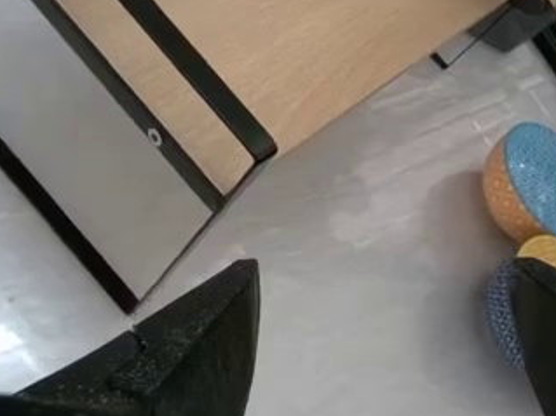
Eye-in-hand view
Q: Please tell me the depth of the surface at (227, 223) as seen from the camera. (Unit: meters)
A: It's about 0.380 m away.
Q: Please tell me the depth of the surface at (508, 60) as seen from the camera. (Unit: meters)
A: It's about 0.643 m away.
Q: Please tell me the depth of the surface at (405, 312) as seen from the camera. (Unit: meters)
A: It's about 0.413 m away.
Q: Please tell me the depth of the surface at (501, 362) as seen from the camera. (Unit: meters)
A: It's about 0.433 m away.
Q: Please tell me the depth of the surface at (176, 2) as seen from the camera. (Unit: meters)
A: It's about 0.241 m away.
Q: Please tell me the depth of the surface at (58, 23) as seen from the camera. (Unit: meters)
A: It's about 0.224 m away.
